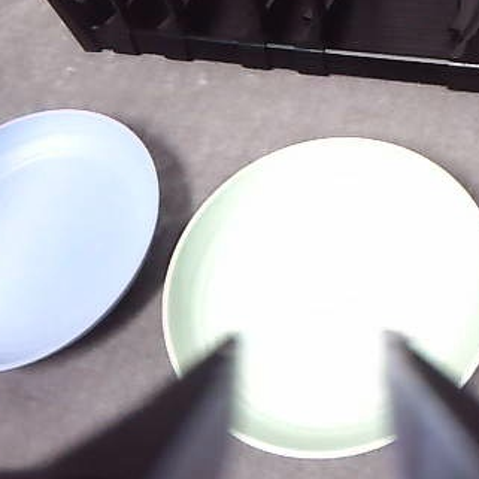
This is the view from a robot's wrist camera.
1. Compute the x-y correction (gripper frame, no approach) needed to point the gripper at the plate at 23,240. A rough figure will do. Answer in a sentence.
You'd move 21 cm to the left and 12 cm down.
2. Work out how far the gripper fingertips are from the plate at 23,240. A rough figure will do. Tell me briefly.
41 cm in a straight line.
